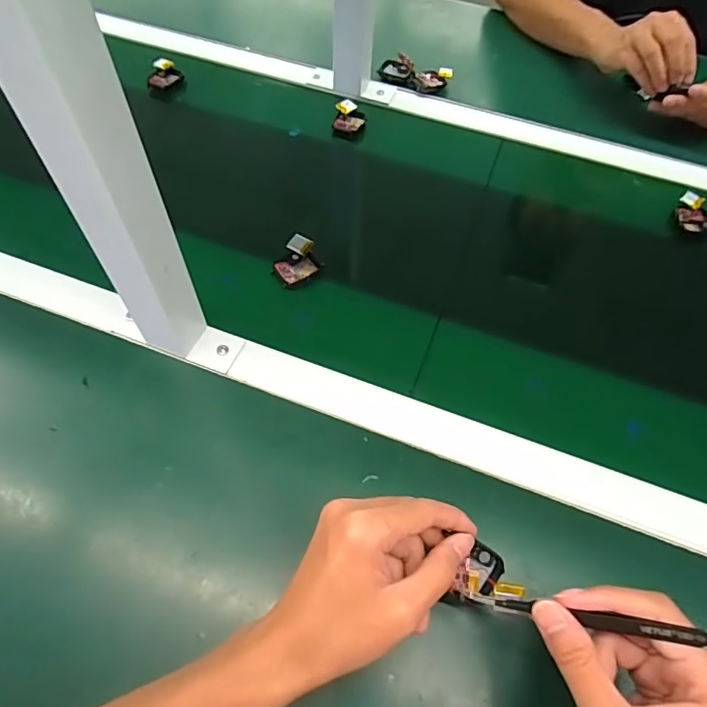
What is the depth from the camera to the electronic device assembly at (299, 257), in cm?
50.3
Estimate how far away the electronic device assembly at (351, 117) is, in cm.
62.7
